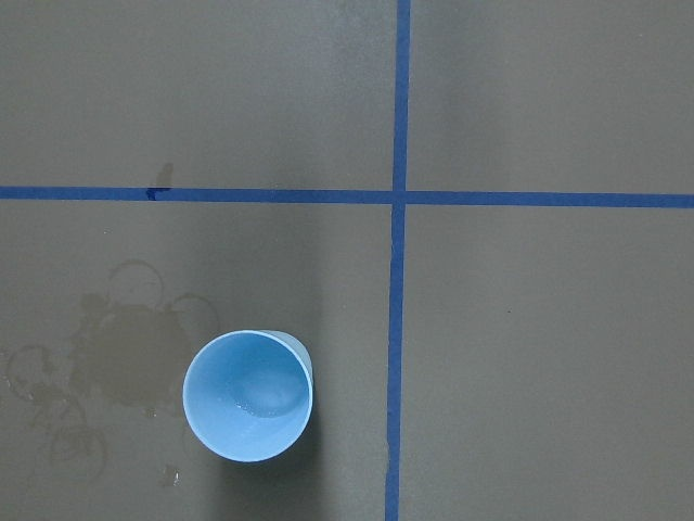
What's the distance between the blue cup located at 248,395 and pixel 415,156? Around 216 millimetres.
